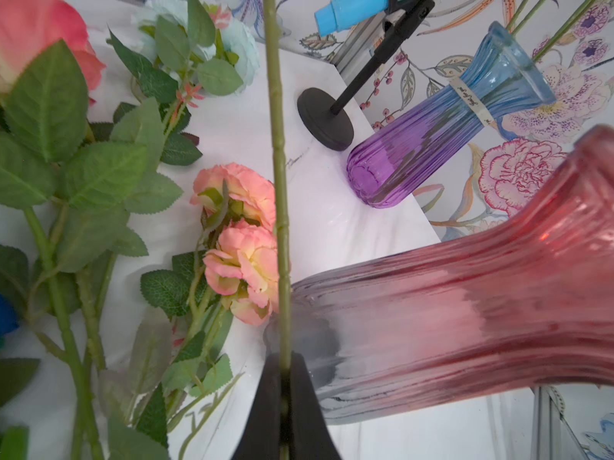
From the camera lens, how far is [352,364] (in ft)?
0.51

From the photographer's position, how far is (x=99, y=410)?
0.13 m

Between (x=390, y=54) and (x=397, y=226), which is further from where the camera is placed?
(x=397, y=226)

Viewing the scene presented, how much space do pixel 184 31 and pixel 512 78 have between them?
12.32 inches

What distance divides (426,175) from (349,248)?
146 millimetres

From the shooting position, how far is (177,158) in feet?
0.70

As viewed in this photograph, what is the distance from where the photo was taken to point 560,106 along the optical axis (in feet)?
1.43

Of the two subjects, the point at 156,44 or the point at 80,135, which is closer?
the point at 80,135

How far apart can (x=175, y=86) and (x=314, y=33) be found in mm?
403

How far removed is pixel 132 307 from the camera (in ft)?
0.54

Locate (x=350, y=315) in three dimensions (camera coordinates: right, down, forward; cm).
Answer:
(2.5, 4.7, 15.7)

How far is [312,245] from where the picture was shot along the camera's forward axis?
0.30 metres

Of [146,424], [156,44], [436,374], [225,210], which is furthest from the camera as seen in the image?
[156,44]

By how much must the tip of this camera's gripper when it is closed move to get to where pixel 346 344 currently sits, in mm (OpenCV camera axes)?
(30, 15, 61)

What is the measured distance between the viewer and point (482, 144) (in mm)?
507

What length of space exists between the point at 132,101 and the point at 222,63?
0.09 meters

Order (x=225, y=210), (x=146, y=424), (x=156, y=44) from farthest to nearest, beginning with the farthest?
1. (x=156, y=44)
2. (x=225, y=210)
3. (x=146, y=424)

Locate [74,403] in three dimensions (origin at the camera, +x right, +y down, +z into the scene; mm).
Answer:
(-125, 88, 131)

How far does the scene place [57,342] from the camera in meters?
0.13

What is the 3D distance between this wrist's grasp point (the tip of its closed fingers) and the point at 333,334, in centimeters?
7.2

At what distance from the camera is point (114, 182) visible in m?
0.13

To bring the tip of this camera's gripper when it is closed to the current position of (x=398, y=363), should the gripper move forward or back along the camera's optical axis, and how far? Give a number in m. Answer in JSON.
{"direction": "forward", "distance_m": 0.045}

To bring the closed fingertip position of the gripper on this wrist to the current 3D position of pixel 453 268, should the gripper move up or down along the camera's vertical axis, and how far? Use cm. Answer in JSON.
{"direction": "up", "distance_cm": 3.2}

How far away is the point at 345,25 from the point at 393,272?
0.28 m

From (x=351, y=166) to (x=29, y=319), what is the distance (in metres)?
0.37

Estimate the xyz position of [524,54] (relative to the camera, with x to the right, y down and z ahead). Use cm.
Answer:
(20.0, -15.2, 25.2)
